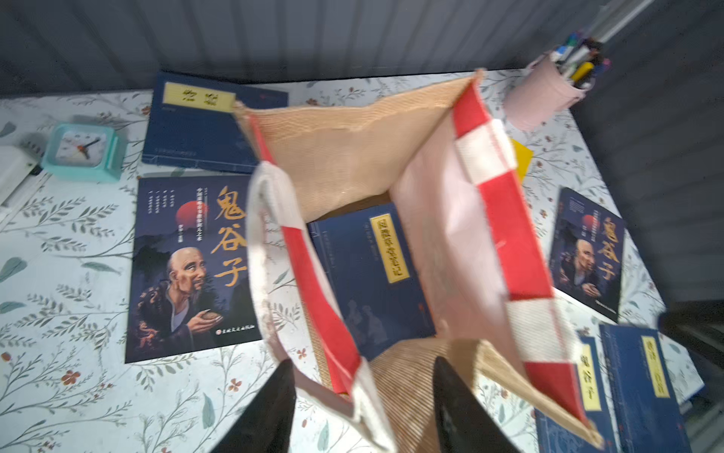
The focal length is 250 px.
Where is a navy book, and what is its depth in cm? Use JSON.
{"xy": [194, 136], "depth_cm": 36.2}
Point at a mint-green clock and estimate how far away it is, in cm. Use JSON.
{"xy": [86, 148], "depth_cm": 30.7}
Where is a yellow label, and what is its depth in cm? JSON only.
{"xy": [393, 260], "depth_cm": 36.5}
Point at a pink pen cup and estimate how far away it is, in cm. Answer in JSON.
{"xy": [544, 95], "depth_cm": 47.4}
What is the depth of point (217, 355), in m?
0.312
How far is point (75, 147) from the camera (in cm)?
30.4
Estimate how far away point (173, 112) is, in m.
0.361
